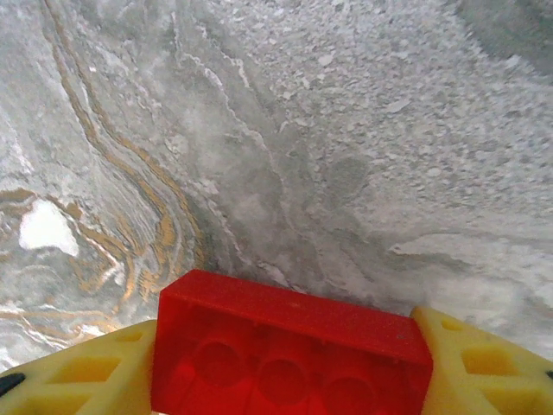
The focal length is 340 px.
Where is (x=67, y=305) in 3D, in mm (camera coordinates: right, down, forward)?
(-71, 33, 113)

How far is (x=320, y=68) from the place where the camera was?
0.092 metres

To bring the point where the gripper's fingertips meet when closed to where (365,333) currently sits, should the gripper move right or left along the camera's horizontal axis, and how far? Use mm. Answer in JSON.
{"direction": "right", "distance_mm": 19}

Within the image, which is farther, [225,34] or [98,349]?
[225,34]

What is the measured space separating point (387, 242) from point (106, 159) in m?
0.088

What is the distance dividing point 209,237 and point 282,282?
26 millimetres

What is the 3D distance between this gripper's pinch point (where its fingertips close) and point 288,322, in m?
0.021

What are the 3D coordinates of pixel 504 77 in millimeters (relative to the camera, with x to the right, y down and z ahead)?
(58, -34, 86)

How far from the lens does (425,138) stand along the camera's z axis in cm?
9.1

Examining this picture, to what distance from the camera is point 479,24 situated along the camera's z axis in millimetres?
85

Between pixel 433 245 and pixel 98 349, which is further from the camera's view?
pixel 433 245

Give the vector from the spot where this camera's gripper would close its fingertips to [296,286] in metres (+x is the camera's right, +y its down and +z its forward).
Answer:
(0.005, -0.012, 0.008)

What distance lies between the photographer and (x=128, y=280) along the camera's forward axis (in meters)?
0.108

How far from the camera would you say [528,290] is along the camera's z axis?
9.2 cm

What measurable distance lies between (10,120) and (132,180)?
4.4 cm

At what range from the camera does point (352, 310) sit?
3.42 inches

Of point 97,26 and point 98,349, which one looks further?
point 97,26

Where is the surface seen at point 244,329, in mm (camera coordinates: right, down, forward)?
(-8, 28, 78)

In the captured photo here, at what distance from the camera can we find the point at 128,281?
108 millimetres

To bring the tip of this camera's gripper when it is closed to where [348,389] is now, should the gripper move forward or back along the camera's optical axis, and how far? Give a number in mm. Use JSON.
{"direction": "back", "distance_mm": 19}

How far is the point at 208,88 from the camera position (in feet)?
0.316

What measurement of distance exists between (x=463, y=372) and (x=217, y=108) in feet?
0.282

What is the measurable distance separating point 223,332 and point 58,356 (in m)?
0.034

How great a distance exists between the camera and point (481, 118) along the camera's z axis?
88mm

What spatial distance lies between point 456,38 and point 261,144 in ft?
0.190
